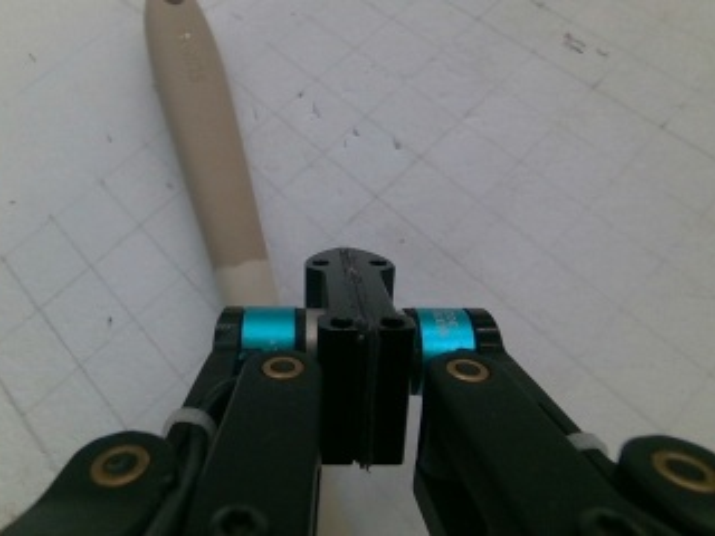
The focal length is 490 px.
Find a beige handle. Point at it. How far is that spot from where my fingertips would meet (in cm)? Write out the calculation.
Where the fingertips would meet: at (338, 299), depth ≈ 11.4 cm
Beige handle: at (184, 50), depth ≈ 16.6 cm
Ahead = object depth - fingertip depth = 16.6 - 11.4 = 5.2 cm
Right of the fingertips ≈ -4.9 cm
Down from the fingertips ≈ -8.2 cm
Straight-line distance = √(ahead² + right² + down²) = √(5.2² + (-4.9)² + (-8.2)²) = 10.9 cm
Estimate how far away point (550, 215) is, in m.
0.143
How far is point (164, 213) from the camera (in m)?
0.157
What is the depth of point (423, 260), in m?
0.142
